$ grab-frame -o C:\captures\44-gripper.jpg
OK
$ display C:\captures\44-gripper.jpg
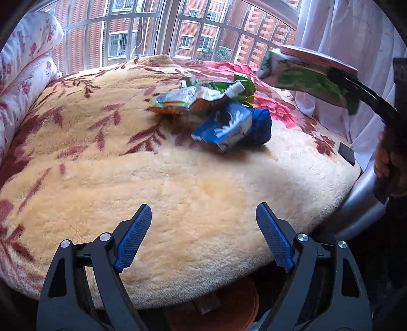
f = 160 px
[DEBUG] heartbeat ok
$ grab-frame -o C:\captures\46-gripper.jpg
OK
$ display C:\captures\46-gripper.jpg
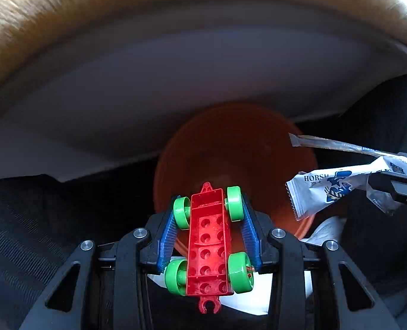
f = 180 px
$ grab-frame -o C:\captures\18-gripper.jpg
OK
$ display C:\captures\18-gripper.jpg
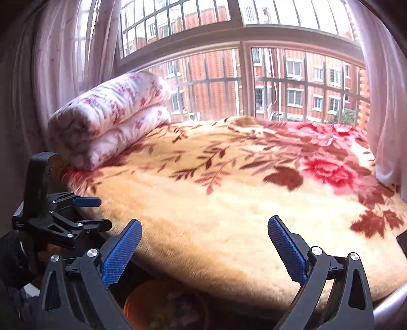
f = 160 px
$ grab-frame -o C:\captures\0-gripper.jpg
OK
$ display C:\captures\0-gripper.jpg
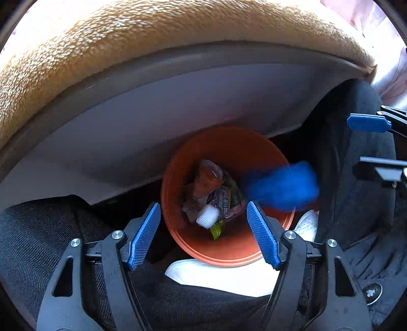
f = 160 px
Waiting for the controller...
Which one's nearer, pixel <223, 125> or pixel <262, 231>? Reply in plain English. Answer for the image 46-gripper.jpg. Pixel <262, 231> is closest.
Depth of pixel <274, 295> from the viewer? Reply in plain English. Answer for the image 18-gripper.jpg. It's roughly 0.132 metres from the lens.
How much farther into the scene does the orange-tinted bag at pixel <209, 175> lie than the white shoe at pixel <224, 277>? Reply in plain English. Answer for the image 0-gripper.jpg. About 0.074 metres.
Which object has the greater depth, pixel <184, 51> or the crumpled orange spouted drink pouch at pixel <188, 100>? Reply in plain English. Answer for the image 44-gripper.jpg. Pixel <184, 51> is the farther one.
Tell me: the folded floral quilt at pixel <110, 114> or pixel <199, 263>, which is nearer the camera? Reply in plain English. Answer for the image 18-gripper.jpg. pixel <199, 263>
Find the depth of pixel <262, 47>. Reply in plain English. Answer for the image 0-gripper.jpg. The camera is 0.085 metres from pixel <262, 47>.
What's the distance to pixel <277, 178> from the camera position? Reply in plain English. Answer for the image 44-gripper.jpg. The depth is 0.215 metres.
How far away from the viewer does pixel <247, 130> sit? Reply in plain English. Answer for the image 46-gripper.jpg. 0.276 metres.
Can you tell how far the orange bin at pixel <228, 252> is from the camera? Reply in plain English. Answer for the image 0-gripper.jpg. Maybe 0.243 metres.
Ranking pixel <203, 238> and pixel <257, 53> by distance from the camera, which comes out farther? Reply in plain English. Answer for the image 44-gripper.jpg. It would be pixel <257, 53>.
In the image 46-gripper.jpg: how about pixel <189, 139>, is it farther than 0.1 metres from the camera yes
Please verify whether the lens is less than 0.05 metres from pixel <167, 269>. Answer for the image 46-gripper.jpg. no
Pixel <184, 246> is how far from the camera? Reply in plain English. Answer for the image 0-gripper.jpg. It's 0.218 metres away.
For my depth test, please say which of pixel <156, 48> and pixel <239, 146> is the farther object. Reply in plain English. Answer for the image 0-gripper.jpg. I think pixel <239, 146>.
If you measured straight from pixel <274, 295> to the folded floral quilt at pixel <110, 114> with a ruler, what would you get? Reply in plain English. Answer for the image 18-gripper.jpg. ~0.656 metres
